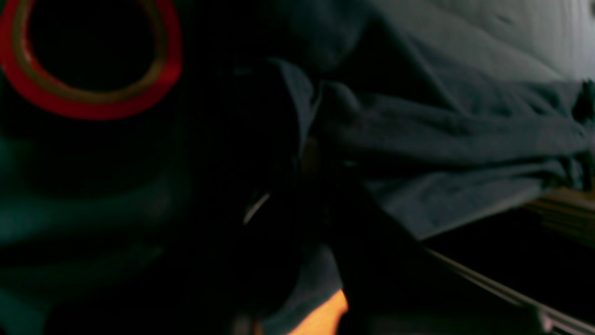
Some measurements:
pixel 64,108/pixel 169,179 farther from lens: Pixel 169,179.
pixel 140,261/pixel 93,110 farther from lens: Pixel 140,261.
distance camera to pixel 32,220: 0.081 m.
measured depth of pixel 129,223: 0.094 m.
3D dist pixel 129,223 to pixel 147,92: 0.049 m.
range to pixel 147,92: 0.081 m.
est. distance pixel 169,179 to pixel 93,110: 0.034 m.
